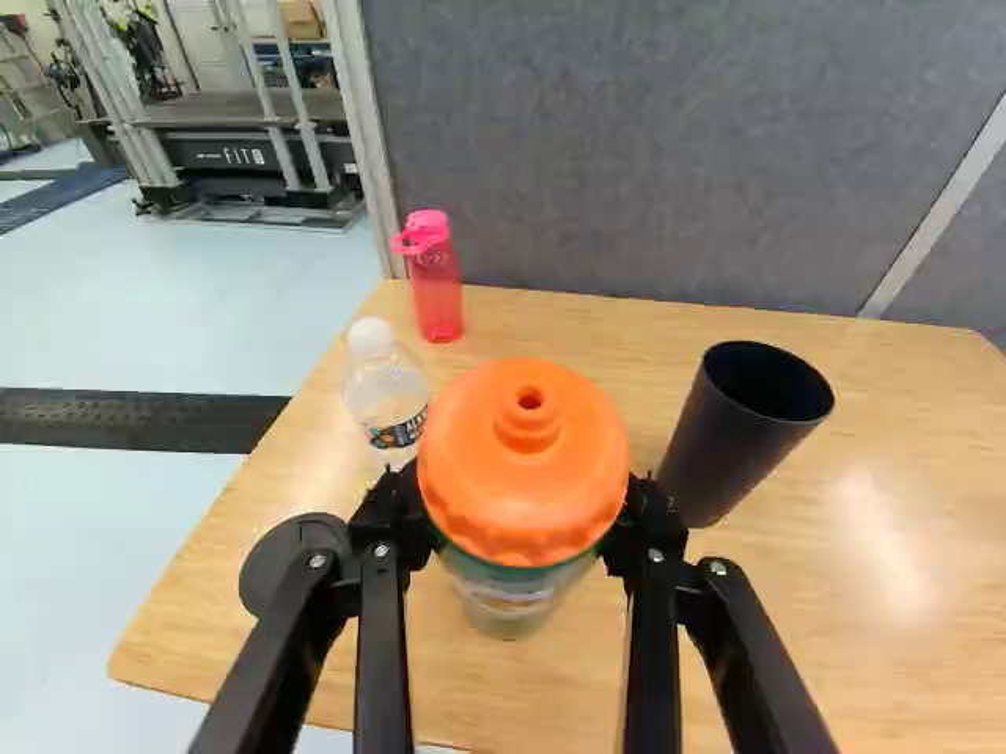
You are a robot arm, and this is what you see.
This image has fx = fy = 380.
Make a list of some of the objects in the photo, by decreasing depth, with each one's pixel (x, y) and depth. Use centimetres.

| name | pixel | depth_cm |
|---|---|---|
| treadmill | [222, 154] | 224.2 |
| pink water bottle | [425, 241] | 44.2 |
| black cup | [748, 404] | 32.3 |
| black round disc | [264, 567] | 32.0 |
| clear plastic water bottle | [385, 390] | 27.1 |

